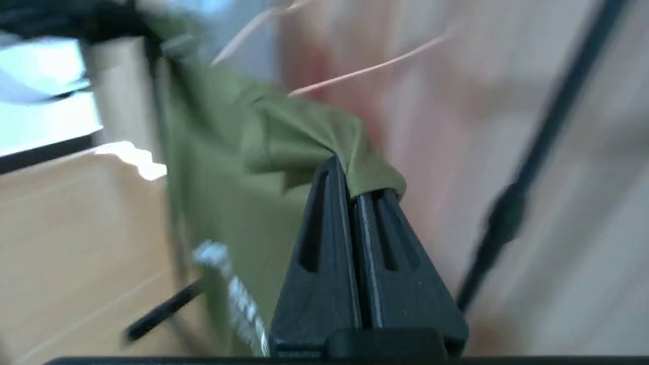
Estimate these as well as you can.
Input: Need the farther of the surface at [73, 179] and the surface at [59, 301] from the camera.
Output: The surface at [73, 179]
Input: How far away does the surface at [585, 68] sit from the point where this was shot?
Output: 236 millimetres
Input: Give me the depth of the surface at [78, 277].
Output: 1035 millimetres
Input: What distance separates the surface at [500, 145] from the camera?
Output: 513 millimetres
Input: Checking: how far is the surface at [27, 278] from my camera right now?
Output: 1017 millimetres
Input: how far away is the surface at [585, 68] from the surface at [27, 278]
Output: 1429 millimetres
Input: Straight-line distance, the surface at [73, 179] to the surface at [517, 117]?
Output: 1684 millimetres
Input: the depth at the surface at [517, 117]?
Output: 481 millimetres
